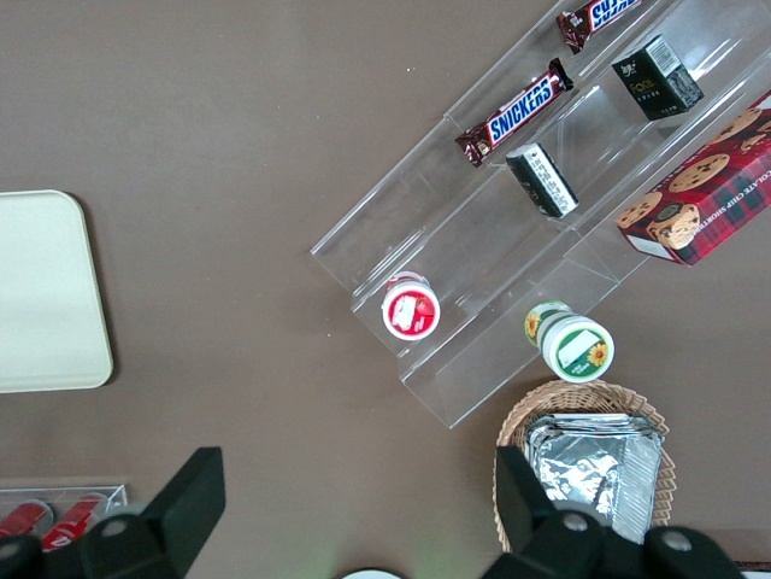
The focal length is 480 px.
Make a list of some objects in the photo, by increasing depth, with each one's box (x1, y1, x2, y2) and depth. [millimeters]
white red-labeled jar: [525, 302, 614, 384]; 375 mm
chocolate candy bar: [506, 144, 578, 218]; 410 mm
white red-labeled jar: [382, 271, 441, 341]; 413 mm
chocolate candy bar: [455, 59, 573, 166]; 487 mm
clear plastic bin: [312, 0, 678, 293]; 581 mm
silver foil package: [525, 414, 664, 544]; 585 mm
clear plastic display rack: [312, 0, 771, 427]; 603 mm
round wicker basket: [493, 380, 676, 551]; 622 mm

